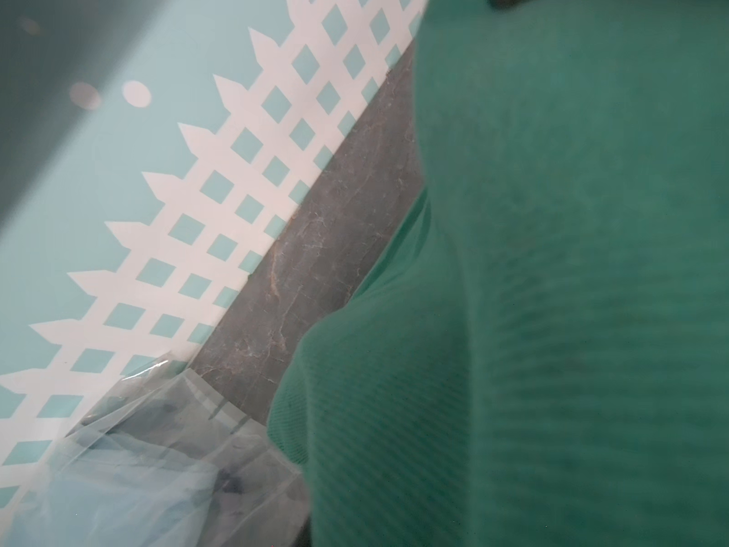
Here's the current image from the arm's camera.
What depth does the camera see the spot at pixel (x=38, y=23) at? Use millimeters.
236 mm
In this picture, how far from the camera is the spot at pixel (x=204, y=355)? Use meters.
0.419 m
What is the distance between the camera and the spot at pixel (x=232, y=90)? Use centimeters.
33.7 cm
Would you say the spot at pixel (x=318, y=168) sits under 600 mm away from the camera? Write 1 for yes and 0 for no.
1
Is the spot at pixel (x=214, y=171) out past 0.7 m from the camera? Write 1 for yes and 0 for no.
0
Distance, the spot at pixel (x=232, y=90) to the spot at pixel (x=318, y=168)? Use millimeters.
147 mm
